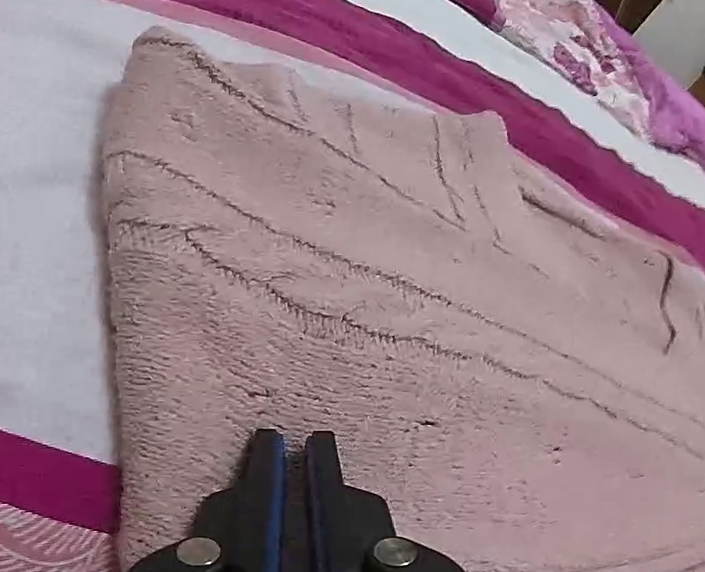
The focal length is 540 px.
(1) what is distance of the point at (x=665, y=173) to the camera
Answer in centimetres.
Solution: 60.8 centimetres
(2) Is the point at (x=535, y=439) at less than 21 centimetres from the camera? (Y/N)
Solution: Y
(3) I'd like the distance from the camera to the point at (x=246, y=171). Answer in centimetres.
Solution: 15.2 centimetres
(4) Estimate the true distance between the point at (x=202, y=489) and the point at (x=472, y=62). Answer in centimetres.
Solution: 43.6 centimetres
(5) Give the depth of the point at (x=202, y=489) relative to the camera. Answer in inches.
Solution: 3.7 inches
